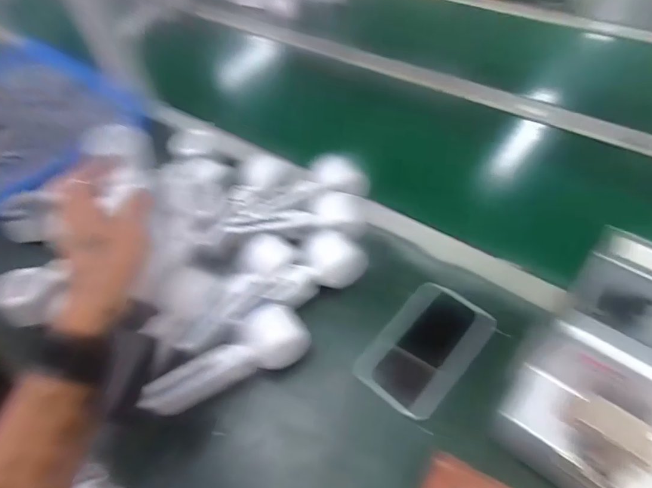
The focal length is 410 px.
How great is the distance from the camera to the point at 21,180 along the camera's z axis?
0.650m

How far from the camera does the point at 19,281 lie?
46.3 cm

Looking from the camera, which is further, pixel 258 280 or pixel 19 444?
pixel 258 280

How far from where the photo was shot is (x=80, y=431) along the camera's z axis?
30.7cm

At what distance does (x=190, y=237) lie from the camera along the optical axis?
49.6cm

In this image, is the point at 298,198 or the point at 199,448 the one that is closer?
the point at 199,448

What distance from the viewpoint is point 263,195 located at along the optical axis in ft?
1.784

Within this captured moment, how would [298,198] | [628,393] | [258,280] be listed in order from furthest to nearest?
[298,198] > [258,280] > [628,393]

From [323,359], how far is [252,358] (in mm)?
77

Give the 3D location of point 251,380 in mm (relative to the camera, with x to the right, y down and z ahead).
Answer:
(-79, 143, 429)

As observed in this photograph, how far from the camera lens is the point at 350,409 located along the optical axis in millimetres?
412

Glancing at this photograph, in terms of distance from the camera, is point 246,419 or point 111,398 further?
point 246,419

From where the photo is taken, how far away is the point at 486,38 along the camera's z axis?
1.391 metres

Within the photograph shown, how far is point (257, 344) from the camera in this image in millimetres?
427

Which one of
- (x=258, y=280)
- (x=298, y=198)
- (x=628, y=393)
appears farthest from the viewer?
(x=298, y=198)

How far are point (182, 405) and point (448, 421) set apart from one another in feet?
0.865

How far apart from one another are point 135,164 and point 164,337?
0.231 metres

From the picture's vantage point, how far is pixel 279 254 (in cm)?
48.1

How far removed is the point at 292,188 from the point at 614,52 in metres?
1.214

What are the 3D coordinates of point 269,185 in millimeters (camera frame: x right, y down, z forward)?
(-77, -79, 559)

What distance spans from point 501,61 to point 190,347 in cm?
143.0

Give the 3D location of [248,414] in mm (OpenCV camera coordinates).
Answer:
(-79, 174, 419)

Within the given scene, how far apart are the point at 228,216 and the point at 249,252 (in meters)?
0.067
